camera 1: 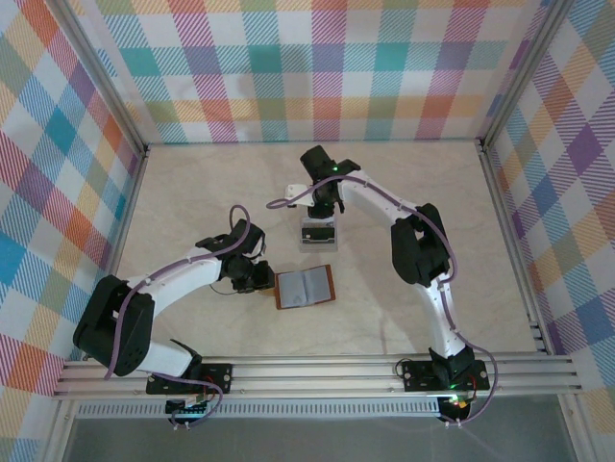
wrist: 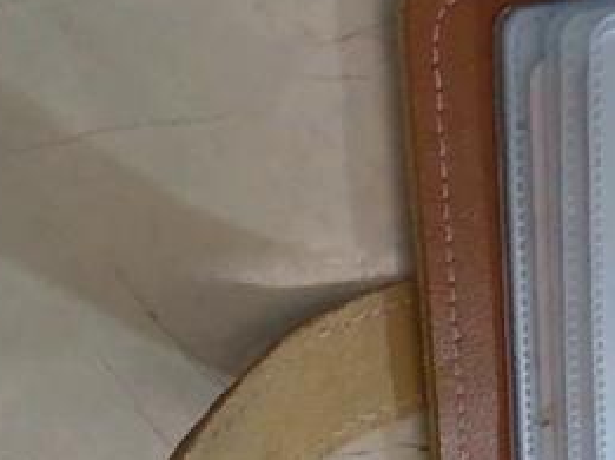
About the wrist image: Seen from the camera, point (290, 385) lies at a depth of 4.9 inches.
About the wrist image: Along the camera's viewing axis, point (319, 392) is 5.0 inches out.
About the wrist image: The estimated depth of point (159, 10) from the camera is 4.1 inches.
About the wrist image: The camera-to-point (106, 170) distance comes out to 4.3 inches.
